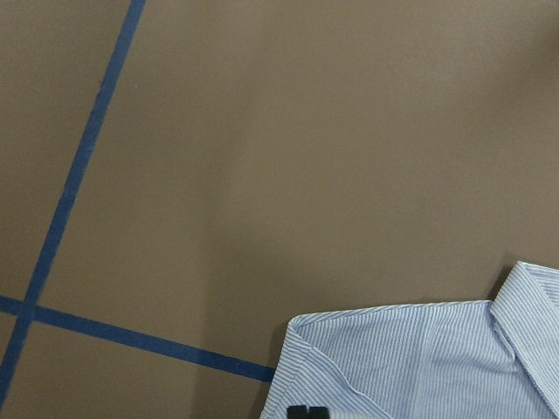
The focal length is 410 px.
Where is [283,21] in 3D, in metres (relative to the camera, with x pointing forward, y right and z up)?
(0.307, 0.003, 0.144)

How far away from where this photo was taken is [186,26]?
0.980 feet

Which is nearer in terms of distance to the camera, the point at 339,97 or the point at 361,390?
the point at 361,390

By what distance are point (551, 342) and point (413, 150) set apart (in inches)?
6.84

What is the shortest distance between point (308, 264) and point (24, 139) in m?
0.21

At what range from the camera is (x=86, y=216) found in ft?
0.90

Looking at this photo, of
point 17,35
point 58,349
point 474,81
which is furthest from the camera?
point 474,81

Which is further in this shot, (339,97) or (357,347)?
(339,97)

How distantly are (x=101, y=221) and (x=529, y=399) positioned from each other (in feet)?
1.07

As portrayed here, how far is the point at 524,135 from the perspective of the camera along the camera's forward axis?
12.39 inches

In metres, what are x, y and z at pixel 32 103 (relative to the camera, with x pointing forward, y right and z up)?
(0.281, -0.172, 0.075)

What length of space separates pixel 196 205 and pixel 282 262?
7.2 cm

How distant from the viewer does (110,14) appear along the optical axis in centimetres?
29.4

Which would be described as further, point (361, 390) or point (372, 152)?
point (372, 152)

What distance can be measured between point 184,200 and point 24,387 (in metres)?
0.16

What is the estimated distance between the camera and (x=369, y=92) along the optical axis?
1.006ft

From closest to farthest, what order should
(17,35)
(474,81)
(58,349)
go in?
(58,349) → (17,35) → (474,81)

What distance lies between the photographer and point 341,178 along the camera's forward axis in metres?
0.30

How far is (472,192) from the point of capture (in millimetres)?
305

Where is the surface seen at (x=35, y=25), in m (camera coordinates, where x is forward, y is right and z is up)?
(0.288, -0.174, 0.133)

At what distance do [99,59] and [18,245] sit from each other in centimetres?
14.0

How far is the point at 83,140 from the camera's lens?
0.28m

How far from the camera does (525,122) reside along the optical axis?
31.6 centimetres
